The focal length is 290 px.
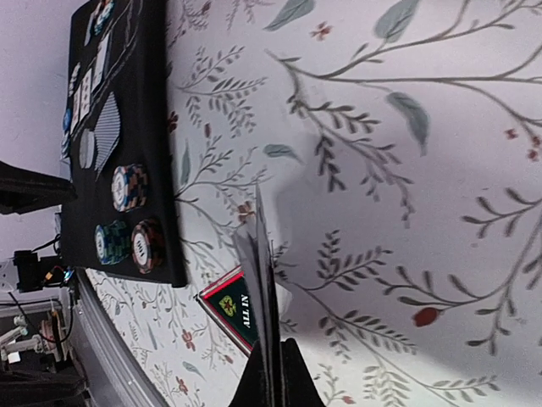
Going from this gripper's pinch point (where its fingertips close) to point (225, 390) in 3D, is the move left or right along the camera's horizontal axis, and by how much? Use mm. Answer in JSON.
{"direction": "left", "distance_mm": 35}

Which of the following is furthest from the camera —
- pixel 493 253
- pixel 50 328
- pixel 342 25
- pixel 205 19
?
pixel 50 328

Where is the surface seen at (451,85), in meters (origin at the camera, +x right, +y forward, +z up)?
(0.066, 0.087, 0.043)

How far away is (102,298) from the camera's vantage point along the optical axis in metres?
0.355

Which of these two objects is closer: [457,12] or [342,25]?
[457,12]

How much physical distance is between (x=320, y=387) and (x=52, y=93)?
2.652ft

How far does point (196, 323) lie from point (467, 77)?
215 millimetres

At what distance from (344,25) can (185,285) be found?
7.43 inches

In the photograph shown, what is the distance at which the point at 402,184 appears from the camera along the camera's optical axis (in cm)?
10.2

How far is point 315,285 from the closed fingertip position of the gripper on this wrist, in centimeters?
4.2

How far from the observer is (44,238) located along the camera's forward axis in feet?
2.130

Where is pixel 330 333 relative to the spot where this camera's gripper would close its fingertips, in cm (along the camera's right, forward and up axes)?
(2.6, 2.9, -0.9)

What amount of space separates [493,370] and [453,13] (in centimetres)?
14.0

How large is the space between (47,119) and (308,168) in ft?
2.484

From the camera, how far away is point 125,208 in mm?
222

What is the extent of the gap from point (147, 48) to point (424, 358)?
28.7 centimetres

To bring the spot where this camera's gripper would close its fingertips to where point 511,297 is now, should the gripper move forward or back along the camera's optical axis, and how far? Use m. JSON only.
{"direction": "back", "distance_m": 0.020}

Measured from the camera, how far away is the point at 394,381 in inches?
3.99

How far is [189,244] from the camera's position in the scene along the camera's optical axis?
7.56 inches

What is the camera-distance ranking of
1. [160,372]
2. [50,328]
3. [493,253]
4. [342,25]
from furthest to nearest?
[50,328] → [160,372] → [342,25] → [493,253]

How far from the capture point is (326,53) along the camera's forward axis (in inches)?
4.75

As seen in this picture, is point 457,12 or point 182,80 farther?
point 182,80

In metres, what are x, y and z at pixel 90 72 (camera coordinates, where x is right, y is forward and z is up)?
(-0.310, 0.390, 0.220)

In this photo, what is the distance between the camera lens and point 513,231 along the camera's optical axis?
7.4 cm

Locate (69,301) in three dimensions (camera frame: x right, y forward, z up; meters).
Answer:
(-0.505, 0.565, -0.247)

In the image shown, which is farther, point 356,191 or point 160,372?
point 160,372

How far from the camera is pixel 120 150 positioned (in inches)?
10.62
